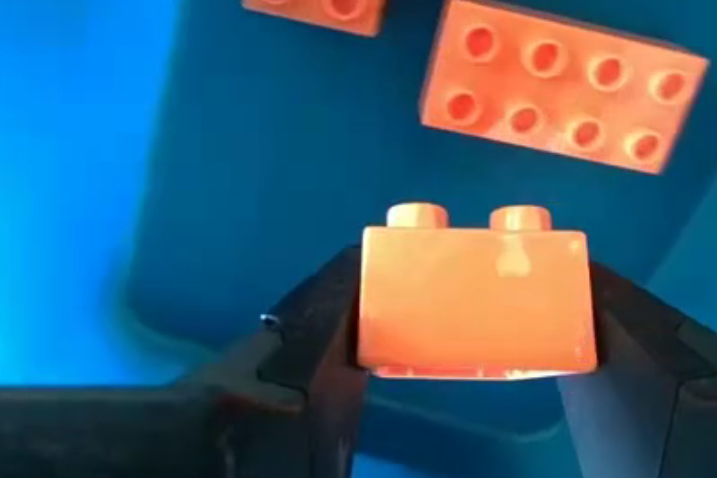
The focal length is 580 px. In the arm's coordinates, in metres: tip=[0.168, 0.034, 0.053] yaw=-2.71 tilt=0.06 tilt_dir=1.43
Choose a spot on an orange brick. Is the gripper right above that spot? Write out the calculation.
Orange brick: at (477, 300)
Spot straight below the gripper: (448, 148)
Offset right in the picture: about 0.000 m
Offset up in the picture: about 0.012 m (measured parallel to the ground, though from here the point appears below the landing spot)
Picture right, in the arm's axes = (cos(yaw), sin(yaw)) = (cos(-2.71), sin(-2.71)) = (-0.908, -0.418)
Picture up, in the arm's axes = (-sin(yaw), cos(yaw)) = (0.418, -0.908)
Move = offset right * picture right + offset up * picture up = 0.000 * (-0.908, -0.418) + 0.012 * (0.418, -0.908) = (0.005, -0.011) m
New position = tip + move = (0.168, 0.034) + (0.005, -0.011) = (0.173, 0.023) m
Length of the move = sqrt(0.005^2 + (-0.011)^2) = 0.012 m
Lined up (within 0.02 m)? 0.012 < 0.02, so yes
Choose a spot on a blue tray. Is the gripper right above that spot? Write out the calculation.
Blue tray: at (79, 115)
Spot straight below the gripper: (448, 148)
Offset right in the picture: about -0.090 m
Offset up in the picture: about 0.019 m
Picture right, in the arm's axes = (cos(yaw), sin(yaw)) = (cos(-2.71), sin(-2.71)) = (-0.908, -0.418)
Picture up, in the arm's axes = (-sin(yaw), cos(yaw)) = (0.418, -0.908)
Move = offset right * picture right + offset up * picture up = -0.090 * (-0.908, -0.418) + 0.019 * (0.418, -0.908) = (0.090, 0.020) m
New position = tip + move = (0.168, 0.034) + (0.090, 0.020) = (0.258, 0.054) m
Length of the move = sqrt(0.090^2 + 0.020^2) = 0.092 m
Lined up (within 0.02 m)? 0.092 >= 0.02, so no
